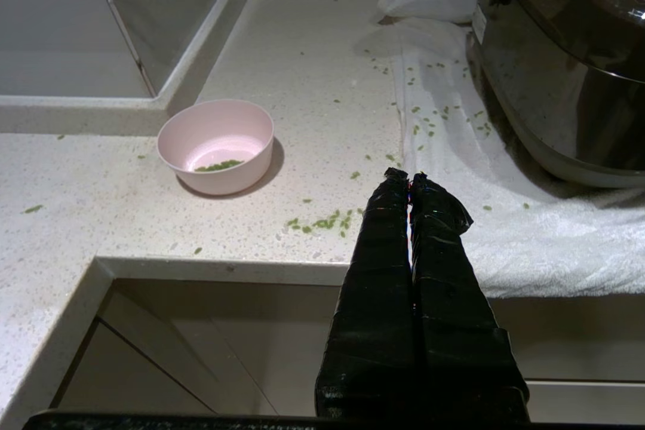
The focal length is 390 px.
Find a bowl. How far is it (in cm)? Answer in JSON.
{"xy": [217, 146], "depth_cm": 45.1}
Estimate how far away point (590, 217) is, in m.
0.393
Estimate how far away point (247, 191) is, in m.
0.412
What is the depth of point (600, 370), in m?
0.638
